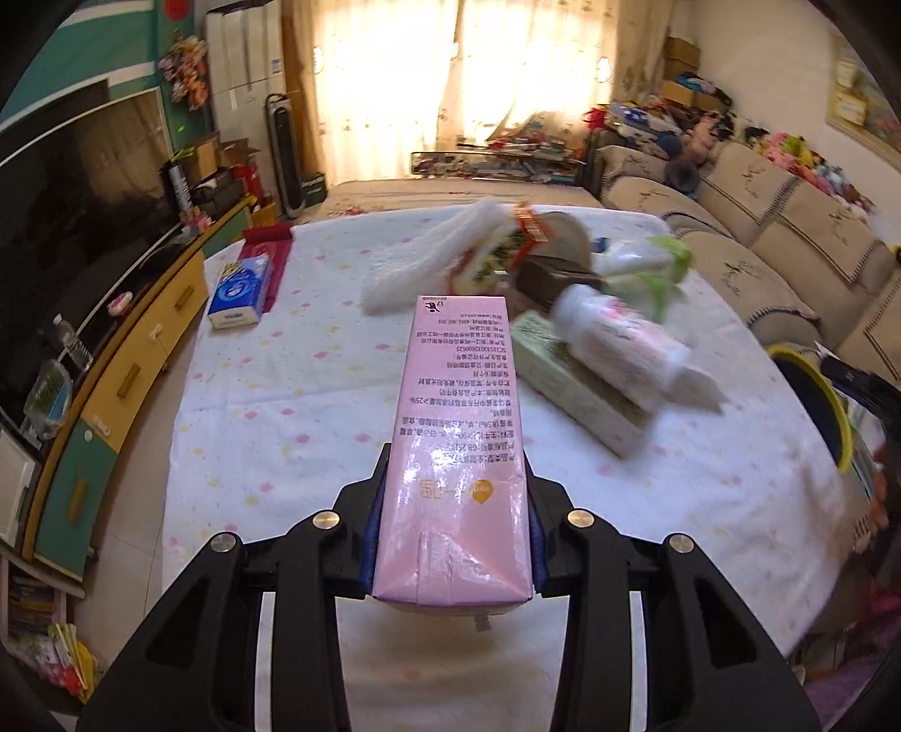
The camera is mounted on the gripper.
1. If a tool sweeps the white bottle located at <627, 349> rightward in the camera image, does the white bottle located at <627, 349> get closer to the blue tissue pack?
No.
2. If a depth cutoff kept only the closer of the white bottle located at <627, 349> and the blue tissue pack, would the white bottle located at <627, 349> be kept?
Yes.
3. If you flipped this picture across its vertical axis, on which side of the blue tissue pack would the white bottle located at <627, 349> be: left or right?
Left.
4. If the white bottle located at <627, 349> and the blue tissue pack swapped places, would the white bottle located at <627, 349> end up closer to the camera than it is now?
No.
